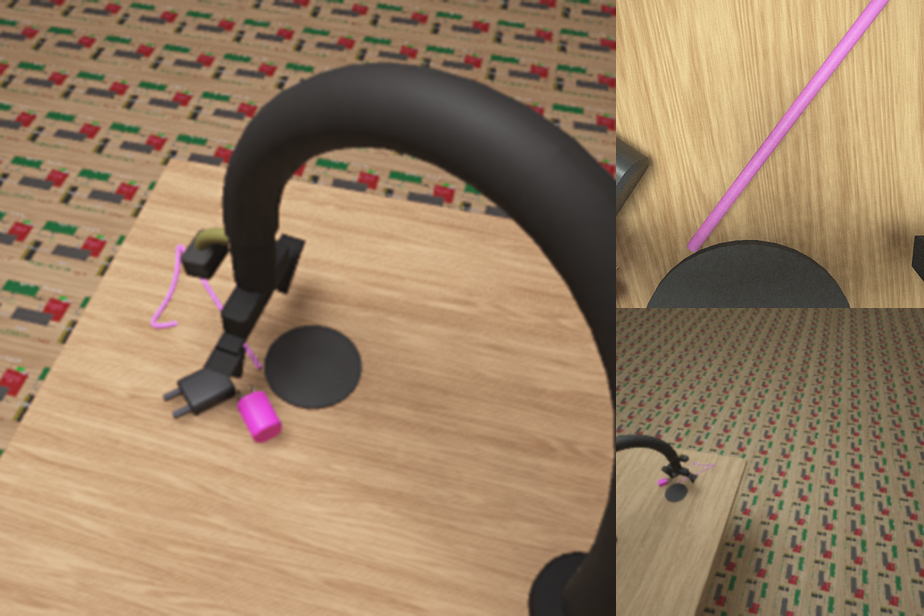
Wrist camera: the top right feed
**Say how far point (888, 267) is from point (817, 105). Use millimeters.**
79 millimeters

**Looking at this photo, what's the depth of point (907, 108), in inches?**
4.2 inches

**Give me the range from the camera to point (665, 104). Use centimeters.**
10.1 centimeters

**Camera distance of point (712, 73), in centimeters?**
10.0 centimeters

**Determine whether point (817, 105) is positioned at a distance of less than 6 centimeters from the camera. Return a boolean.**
false

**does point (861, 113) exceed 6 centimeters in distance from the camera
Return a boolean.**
true

